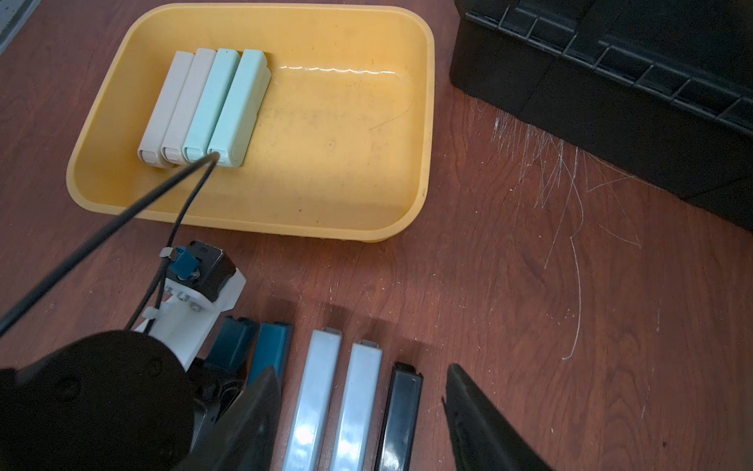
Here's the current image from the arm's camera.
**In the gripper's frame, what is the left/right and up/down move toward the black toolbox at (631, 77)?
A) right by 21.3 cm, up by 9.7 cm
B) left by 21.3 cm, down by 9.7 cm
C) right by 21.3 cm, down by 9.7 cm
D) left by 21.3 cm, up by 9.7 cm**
A) right by 21.3 cm, up by 9.7 cm

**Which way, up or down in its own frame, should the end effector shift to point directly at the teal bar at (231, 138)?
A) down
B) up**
B) up

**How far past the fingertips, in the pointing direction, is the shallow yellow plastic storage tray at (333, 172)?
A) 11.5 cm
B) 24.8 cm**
B) 24.8 cm

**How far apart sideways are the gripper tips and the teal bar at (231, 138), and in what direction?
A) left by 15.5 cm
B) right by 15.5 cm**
A) left by 15.5 cm

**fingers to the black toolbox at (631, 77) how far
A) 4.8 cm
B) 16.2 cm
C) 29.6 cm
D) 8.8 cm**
C) 29.6 cm

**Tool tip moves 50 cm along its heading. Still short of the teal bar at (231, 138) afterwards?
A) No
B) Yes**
A) No

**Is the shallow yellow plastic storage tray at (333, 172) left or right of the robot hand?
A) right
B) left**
B) left

